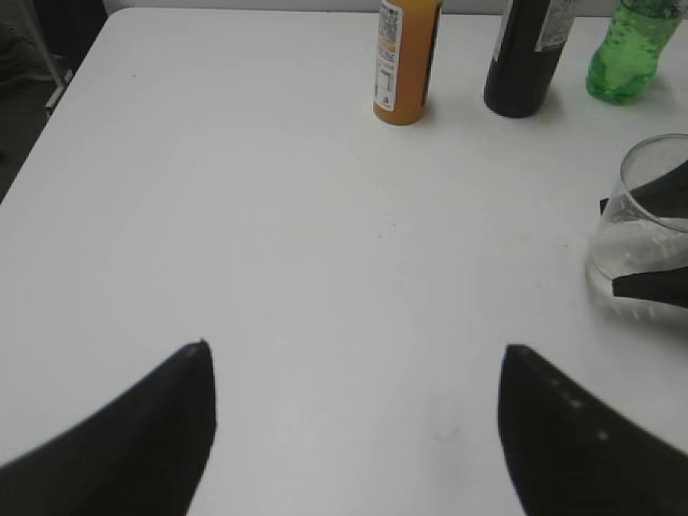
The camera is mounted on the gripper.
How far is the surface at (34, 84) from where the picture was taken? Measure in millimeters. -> 1818 mm
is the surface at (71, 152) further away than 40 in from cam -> no
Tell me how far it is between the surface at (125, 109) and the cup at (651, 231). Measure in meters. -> 0.436 m
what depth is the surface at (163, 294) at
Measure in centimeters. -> 35.9 cm
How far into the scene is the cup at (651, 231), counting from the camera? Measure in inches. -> 12.3 in
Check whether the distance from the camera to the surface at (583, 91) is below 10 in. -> no
